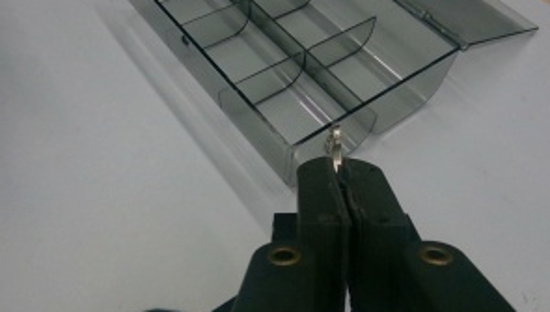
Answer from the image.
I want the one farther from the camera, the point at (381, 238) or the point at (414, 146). point at (414, 146)
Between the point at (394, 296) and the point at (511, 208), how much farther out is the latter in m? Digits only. 0.138
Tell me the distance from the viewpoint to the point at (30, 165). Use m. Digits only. 0.220
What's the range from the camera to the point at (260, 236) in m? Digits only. 0.200
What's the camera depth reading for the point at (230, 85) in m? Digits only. 0.198
